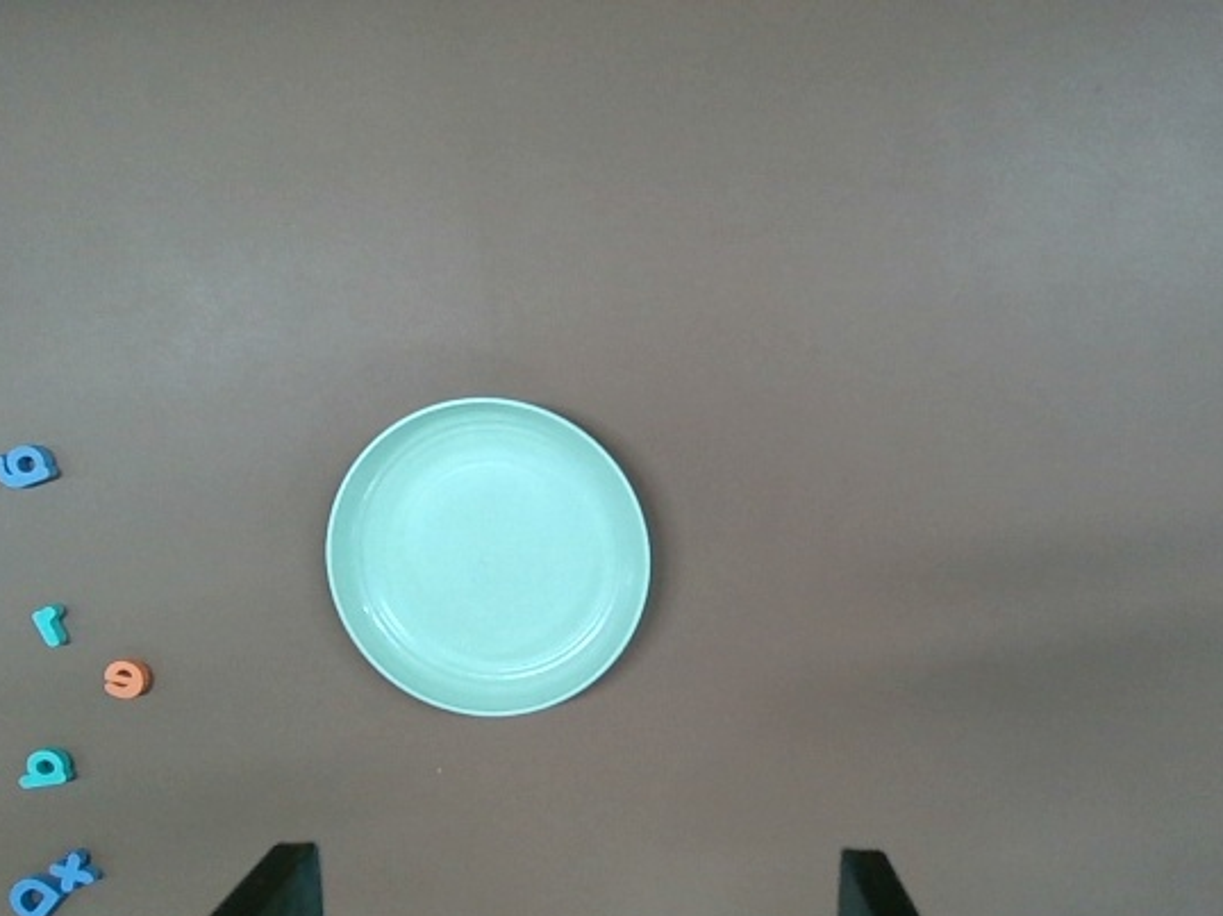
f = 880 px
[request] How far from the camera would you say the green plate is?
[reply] ~557 millimeters
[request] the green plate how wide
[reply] ~197 millimeters
